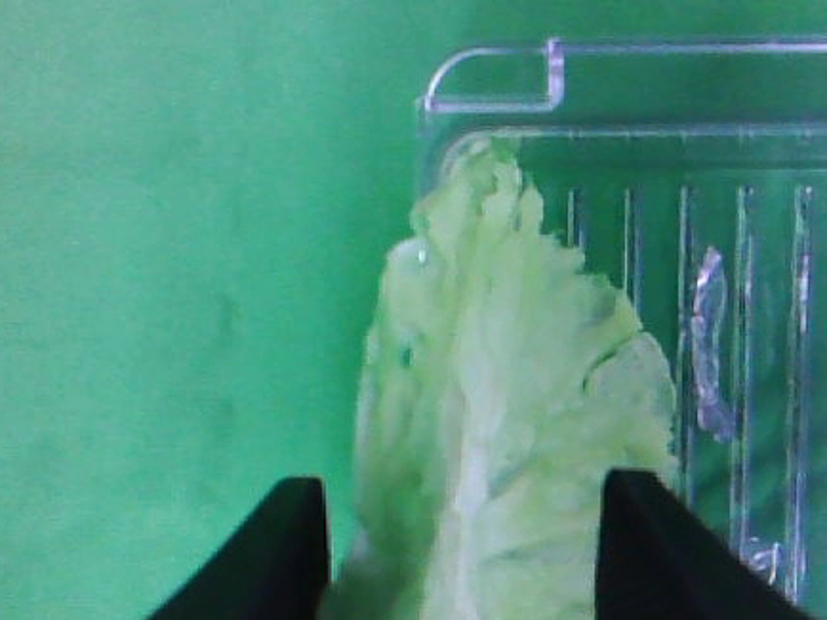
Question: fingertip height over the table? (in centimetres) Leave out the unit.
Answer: 7.1

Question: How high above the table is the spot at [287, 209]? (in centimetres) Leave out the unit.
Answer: 0.0

